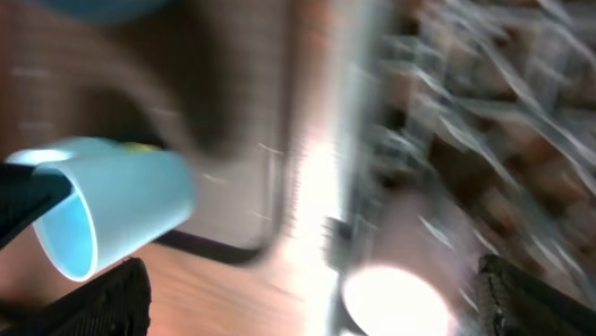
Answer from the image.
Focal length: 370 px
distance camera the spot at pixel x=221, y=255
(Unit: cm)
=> 36.6 cm
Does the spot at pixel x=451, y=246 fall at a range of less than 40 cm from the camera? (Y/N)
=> Y
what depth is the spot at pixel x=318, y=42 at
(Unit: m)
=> 0.263 m
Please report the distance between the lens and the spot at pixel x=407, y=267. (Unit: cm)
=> 19.3 cm
